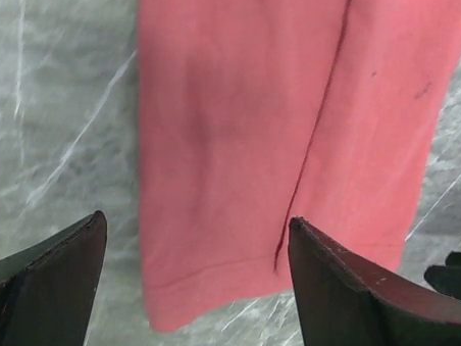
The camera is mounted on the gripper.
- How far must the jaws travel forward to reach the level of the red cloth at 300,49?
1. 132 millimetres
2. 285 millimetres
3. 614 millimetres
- 1
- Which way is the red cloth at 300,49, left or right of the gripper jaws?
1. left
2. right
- 2
